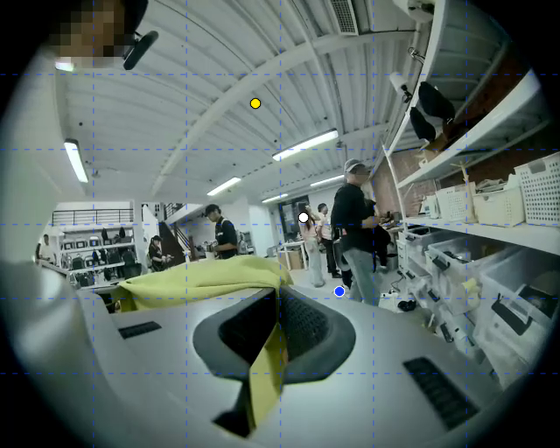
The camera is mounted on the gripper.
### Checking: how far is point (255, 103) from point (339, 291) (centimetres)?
309 centimeters

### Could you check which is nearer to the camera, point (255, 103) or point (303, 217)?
point (255, 103)

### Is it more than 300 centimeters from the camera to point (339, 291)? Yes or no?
no

